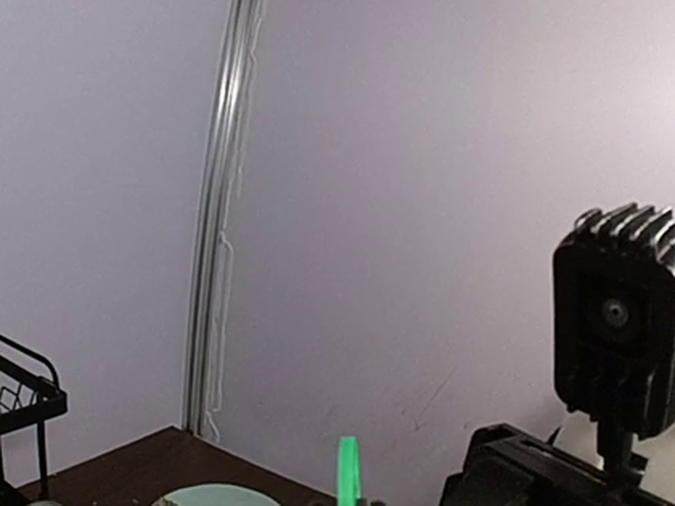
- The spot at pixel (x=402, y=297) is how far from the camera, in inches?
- Around 30.8 in.
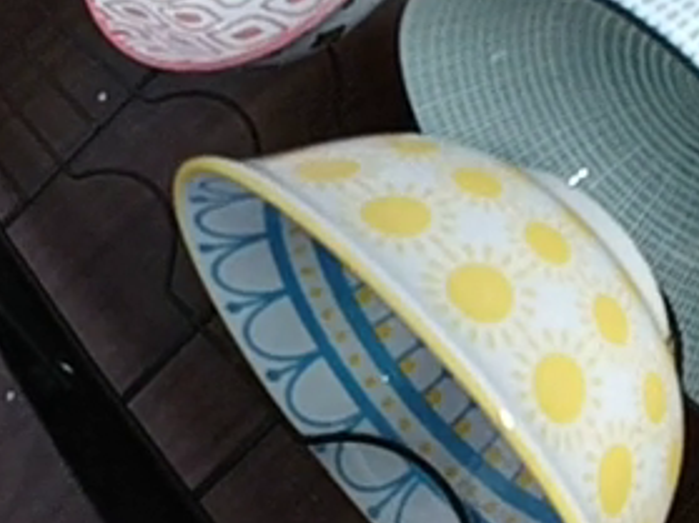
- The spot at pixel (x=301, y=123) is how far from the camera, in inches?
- Around 10.7 in.
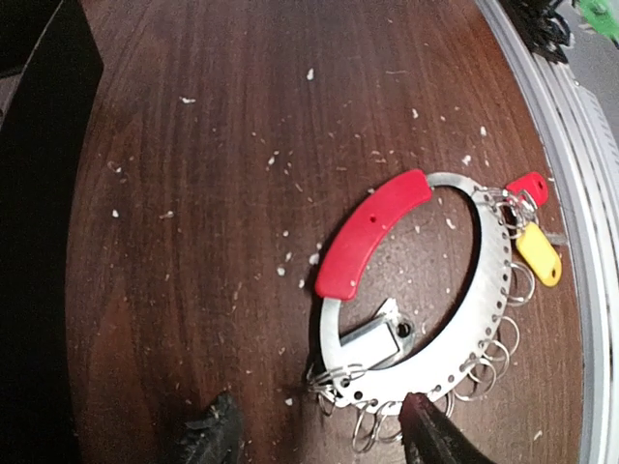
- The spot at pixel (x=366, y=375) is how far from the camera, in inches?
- Around 5.0 in.
